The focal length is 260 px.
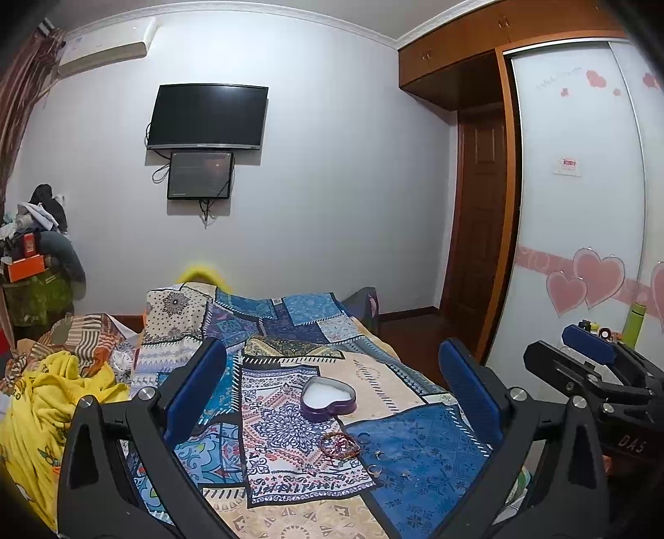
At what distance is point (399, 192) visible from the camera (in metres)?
1.948

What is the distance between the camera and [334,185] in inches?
67.66

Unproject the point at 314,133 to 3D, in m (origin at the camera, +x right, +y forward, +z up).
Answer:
(-0.126, 1.569, 0.915)

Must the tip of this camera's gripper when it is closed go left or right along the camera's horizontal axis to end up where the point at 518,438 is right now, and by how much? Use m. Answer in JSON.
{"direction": "right", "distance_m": 0.054}

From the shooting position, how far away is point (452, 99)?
170.5cm

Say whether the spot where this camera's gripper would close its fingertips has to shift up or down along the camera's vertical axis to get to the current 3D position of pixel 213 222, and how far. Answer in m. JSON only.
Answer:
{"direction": "up", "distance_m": 0.314}

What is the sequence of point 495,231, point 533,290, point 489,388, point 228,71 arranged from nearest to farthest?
point 489,388 → point 533,290 → point 228,71 → point 495,231

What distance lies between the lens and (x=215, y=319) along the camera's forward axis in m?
0.718

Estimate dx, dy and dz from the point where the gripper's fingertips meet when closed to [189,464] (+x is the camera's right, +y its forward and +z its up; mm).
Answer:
(-190, 91, -227)

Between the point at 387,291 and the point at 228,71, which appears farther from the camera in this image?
the point at 387,291

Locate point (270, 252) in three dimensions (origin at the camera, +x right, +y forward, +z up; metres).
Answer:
(-0.412, 1.653, 0.098)

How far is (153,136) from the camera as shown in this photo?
109.5 cm

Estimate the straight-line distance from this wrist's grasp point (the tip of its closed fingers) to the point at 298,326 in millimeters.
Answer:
809

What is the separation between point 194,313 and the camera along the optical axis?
688mm

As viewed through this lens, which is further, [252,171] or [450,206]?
[450,206]

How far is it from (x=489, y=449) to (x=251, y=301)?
103.1 cm

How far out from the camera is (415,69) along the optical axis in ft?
4.913

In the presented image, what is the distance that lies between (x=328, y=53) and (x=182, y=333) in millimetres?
2020

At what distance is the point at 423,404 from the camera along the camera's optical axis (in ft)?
1.352

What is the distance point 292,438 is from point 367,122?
6.408 ft

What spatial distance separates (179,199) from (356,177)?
1.228m

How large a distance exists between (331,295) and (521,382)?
1.103m

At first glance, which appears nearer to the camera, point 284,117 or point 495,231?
point 284,117

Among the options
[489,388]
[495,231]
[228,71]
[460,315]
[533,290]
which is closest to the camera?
[489,388]

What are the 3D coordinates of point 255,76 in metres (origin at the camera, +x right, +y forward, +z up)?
(-0.520, 1.297, 1.275)

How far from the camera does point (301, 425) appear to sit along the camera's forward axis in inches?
14.45

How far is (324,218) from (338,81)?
1.069 meters
